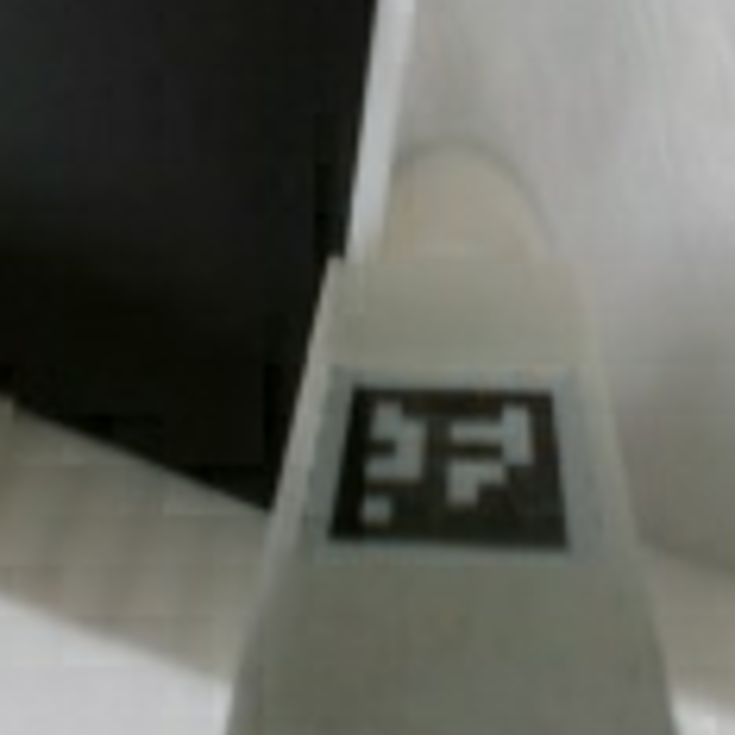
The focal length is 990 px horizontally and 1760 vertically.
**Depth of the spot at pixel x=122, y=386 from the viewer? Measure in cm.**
15.9 centimetres.

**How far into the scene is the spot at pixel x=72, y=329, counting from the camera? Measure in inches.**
6.2 inches.

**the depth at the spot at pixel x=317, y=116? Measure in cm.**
14.8 centimetres.

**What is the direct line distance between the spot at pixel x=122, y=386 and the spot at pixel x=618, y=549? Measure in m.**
0.101 metres.

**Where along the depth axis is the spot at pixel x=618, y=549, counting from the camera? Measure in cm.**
7.7 centimetres.

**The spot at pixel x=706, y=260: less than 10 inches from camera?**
Yes.

